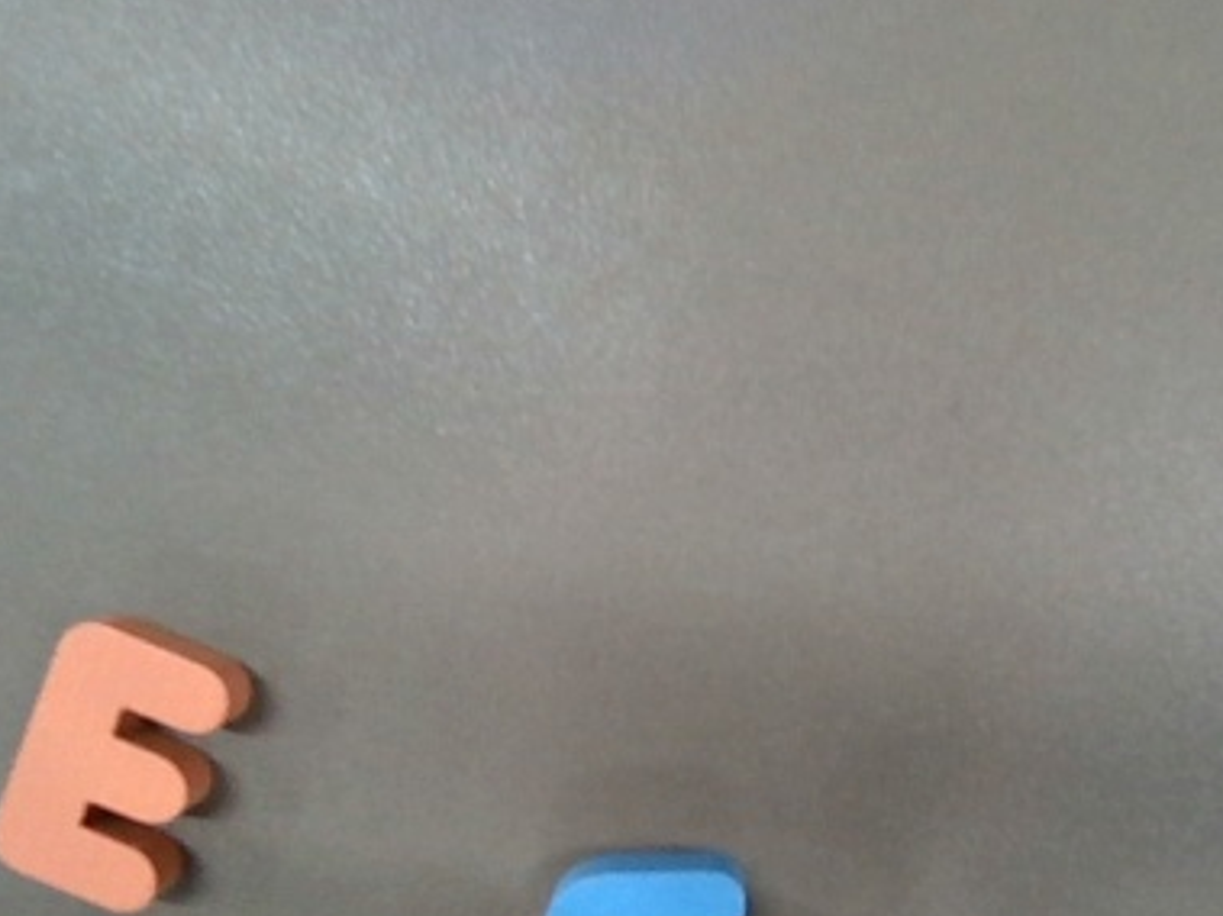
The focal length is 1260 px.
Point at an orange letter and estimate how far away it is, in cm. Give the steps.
Location: (101, 775)
Opposite edges: (69, 890), (168, 634)
Size in the image = sqrt((168 - 69)**2 + (890 - 634)**2) = 274 px
Real size ~ 3.3 cm
Depth = focal length * real size / size in the image = 1260 * 3.3 / 274 = 15.2 cm
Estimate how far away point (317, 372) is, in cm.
14.7
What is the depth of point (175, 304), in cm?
14.6
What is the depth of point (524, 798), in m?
0.15
